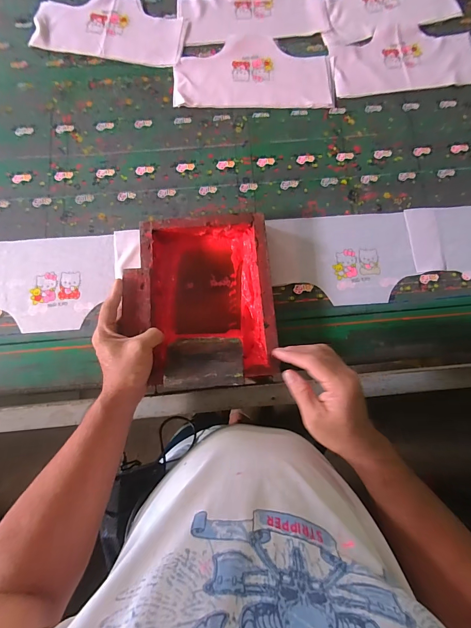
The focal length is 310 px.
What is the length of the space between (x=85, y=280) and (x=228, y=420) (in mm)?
1005

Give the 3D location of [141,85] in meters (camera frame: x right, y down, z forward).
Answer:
(-0.191, -0.462, 0.614)

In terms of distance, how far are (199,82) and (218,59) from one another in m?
0.069

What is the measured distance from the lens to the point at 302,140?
1.950 ft

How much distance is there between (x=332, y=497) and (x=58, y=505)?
304 millimetres

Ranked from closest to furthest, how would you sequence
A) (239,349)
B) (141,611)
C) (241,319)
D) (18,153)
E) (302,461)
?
(141,611), (302,461), (239,349), (241,319), (18,153)

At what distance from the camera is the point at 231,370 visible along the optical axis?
44.2cm

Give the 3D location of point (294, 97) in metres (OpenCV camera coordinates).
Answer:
(0.117, -0.427, 0.601)

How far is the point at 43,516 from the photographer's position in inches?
13.30

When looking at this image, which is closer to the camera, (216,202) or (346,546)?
(346,546)

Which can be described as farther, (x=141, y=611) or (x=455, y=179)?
(x=455, y=179)

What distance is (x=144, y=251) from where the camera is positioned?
0.506 m

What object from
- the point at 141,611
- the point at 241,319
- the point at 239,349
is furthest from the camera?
the point at 241,319

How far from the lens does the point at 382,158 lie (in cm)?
59.5

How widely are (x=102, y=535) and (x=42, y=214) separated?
53.7cm

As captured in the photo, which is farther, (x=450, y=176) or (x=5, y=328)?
(x=450, y=176)

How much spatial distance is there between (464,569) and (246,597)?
0.817ft

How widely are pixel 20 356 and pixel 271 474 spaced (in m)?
0.449

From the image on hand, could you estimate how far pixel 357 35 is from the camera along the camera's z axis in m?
0.637

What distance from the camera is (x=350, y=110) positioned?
61.1cm

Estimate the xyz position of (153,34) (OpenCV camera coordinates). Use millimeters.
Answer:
(-173, -589, 635)

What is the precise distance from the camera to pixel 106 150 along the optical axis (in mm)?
586

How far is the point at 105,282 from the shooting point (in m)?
0.543
